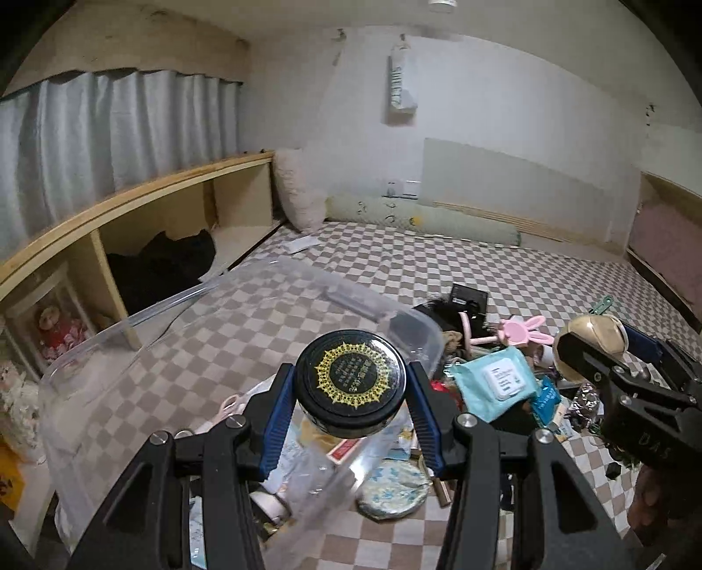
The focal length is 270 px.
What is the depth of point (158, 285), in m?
0.50
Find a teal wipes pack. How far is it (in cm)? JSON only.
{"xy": [496, 384], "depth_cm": 34.0}
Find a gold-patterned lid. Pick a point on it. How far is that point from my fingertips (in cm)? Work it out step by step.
Where the fingertips would meet: pixel (347, 371), depth ~ 13.1 cm
Gold-patterned lid: pixel (349, 382), depth ~ 10.4 cm
Forward = object depth - fingertip depth = 10.4 - 13.1 = -2.7 cm
Right of the fingertips ~ 0.1 cm
Down from the fingertips ~ -0.2 cm
Distance = sqrt(forward**2 + right**2 + down**2) = sqrt((-2.7)**2 + 0.1**2 + (-0.2)**2) = 2.7 cm
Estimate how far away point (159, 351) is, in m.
0.43
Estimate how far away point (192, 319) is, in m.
0.53
